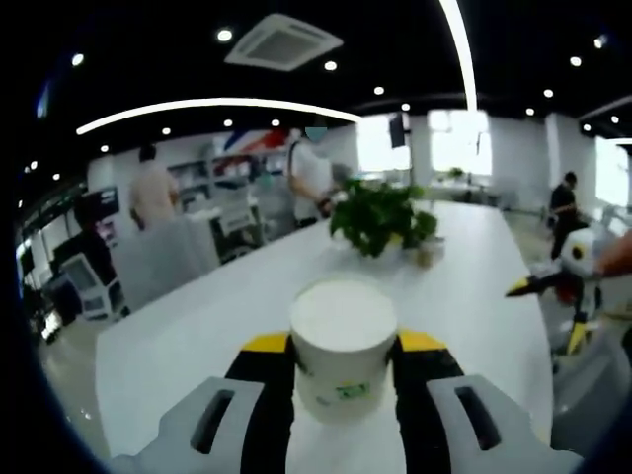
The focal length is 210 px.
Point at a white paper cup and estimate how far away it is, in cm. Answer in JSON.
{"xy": [343, 321], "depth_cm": 8.6}
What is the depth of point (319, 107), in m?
4.068
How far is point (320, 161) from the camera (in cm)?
142.0
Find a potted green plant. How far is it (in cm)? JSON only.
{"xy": [376, 217], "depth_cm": 58.8}
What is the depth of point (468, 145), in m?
4.035
